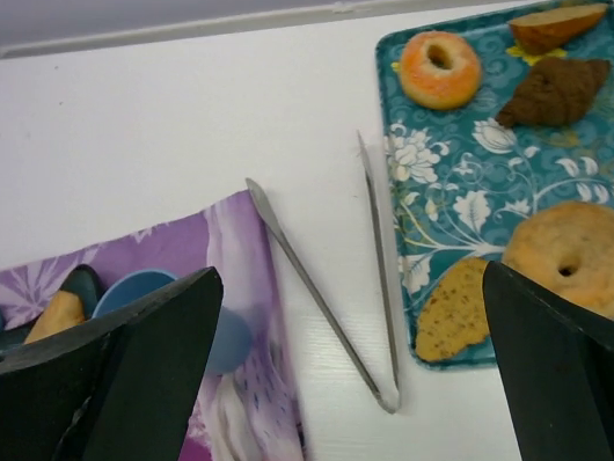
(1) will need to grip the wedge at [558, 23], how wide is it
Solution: Just about 3.7 centimeters.
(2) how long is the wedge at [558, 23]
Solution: That's around 8.7 centimeters.
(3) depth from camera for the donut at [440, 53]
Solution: I'd say 48.0 centimeters.
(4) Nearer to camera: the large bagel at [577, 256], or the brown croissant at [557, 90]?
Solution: The large bagel sits closer.
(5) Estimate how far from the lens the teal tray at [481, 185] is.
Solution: 45.0 centimeters from the camera.
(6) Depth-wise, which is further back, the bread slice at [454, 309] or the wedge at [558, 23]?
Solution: The wedge is deeper.
